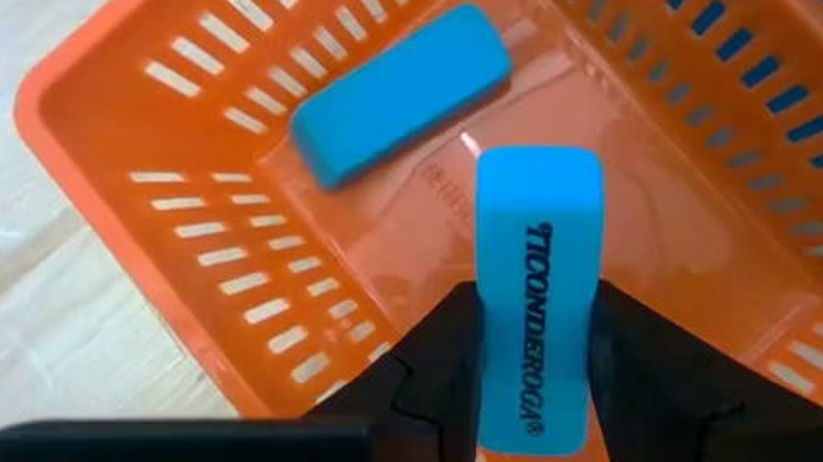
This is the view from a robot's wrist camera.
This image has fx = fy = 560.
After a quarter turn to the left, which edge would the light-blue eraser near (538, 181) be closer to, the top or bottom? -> top
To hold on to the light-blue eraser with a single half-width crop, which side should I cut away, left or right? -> left
